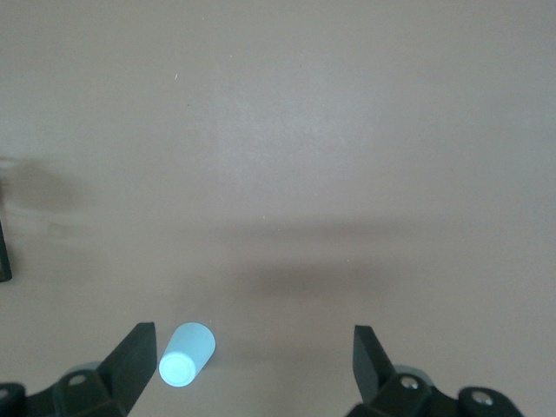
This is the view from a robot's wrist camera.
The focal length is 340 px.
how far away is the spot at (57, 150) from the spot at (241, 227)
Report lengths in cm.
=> Approximately 33.0 centimeters.
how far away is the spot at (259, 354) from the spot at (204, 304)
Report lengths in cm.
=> Approximately 12.9 centimeters.
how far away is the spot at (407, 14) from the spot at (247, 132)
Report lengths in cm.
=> Approximately 29.9 centimeters.
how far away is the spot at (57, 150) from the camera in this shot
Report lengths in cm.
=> Approximately 55.0 centimeters.
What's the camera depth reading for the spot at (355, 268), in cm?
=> Approximately 55.5 centimeters.
